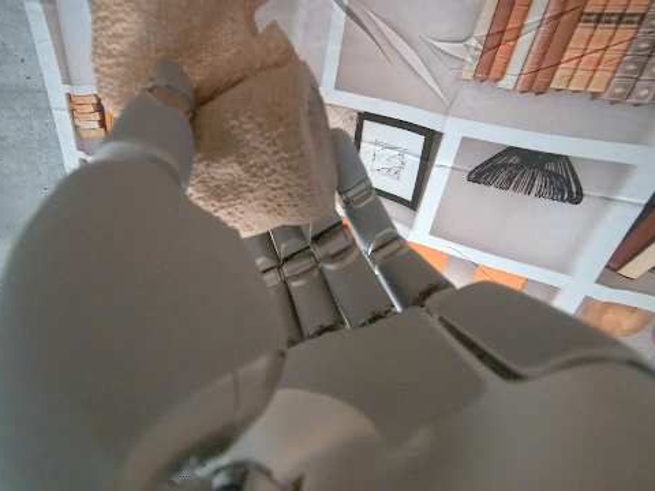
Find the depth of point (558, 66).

I'd estimate 0.352 metres.

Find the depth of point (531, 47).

I'd estimate 0.353 metres.

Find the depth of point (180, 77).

I'd estimate 0.097 metres.

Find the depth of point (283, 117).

I'd estimate 0.100 metres.

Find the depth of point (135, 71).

I'd estimate 0.101 metres.

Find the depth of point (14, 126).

I'd estimate 0.653 metres.

